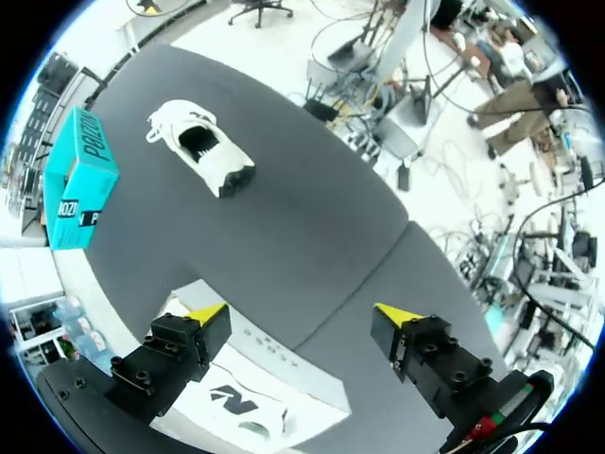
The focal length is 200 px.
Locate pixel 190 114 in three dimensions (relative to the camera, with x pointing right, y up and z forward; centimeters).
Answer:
(-20.5, 21.4, 27.5)

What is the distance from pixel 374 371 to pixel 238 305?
1.097 ft

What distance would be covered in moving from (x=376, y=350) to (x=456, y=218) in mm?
1291

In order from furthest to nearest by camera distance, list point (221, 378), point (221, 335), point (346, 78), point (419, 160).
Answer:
point (419, 160), point (346, 78), point (221, 378), point (221, 335)

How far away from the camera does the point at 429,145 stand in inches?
44.58

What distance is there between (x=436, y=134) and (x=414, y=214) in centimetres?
69.5

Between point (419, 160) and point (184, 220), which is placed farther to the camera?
point (419, 160)

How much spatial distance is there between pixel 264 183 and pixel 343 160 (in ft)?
0.51

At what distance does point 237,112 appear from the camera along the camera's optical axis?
13.92 inches

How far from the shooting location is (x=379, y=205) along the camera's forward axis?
0.36 metres

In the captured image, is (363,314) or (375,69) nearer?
(363,314)

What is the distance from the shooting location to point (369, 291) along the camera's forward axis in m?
0.35

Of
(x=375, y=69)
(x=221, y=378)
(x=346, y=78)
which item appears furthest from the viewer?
(x=346, y=78)

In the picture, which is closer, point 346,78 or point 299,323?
point 299,323

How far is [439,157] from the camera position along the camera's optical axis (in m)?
1.14

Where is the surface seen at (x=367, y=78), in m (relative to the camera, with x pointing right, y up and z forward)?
(0.342, 0.817, 0.794)

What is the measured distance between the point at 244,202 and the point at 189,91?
353 millimetres

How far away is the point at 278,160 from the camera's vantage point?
0.35 meters

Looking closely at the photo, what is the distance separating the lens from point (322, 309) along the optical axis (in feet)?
1.16

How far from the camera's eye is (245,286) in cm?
35.0

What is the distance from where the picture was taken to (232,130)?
353mm

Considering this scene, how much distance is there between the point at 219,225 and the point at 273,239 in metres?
0.11

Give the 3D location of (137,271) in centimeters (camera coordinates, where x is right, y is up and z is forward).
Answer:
(-38.9, -9.3, 34.3)
